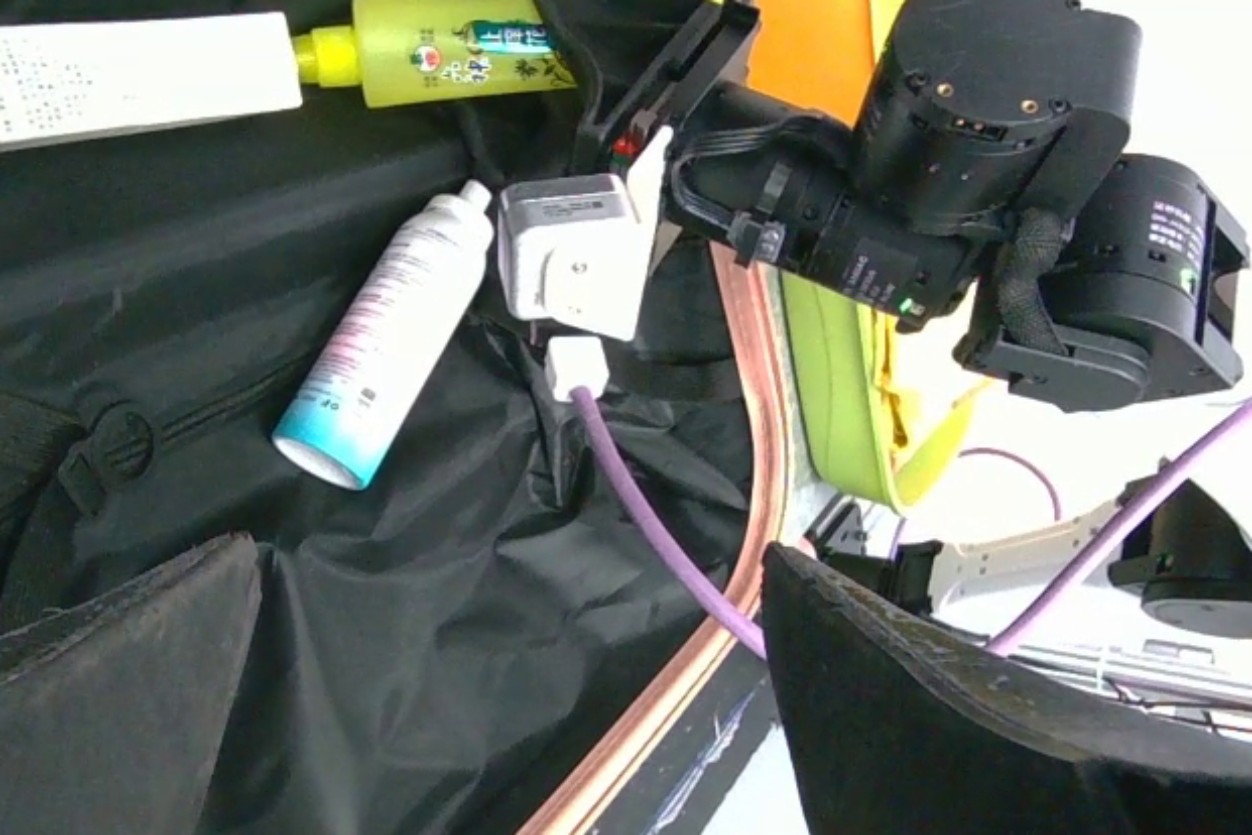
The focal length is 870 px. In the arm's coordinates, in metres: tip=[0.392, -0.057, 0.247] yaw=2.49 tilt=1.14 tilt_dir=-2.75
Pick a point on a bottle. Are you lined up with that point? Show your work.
Bottle: at (337, 430)
Spot straight below the gripper: (54, 507)
Offset right in the picture ≈ 0.098 m
Offset up in the picture ≈ 0.030 m
Picture right, in the arm's axes = (cos(yaw), sin(yaw)) = (cos(2.49), sin(2.49)) = (-0.795, 0.606)
Picture up, in the arm's axes = (-sin(yaw), cos(yaw)) = (-0.606, -0.795)
Move = offset right × picture right + offset up × picture up = 0.098 × (-0.795, 0.606) + 0.030 × (-0.606, -0.795) = (-0.096, 0.036) m
Goal = tip + move = (0.392, -0.057) + (-0.096, 0.036) = (0.296, -0.021) m
Length of the move = √((-0.096)² + 0.036²) = 0.103 m
Lined up (within 0.02 m)? 0.103 ≥ 0.02, so no
